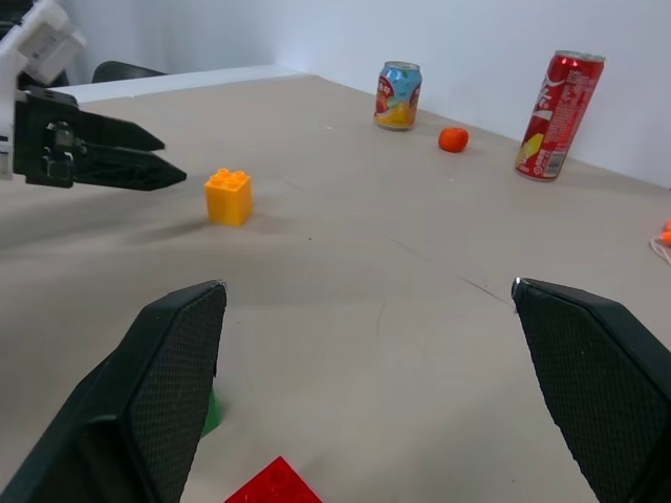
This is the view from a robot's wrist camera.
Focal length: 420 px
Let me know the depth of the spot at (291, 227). 366 mm
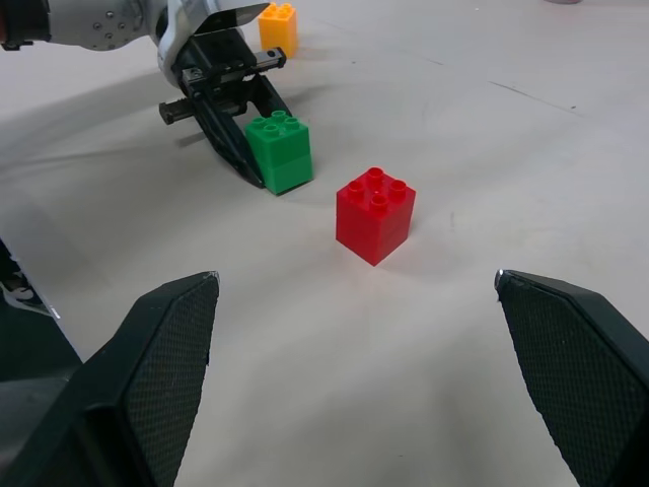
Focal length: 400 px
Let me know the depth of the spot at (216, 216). 247 mm
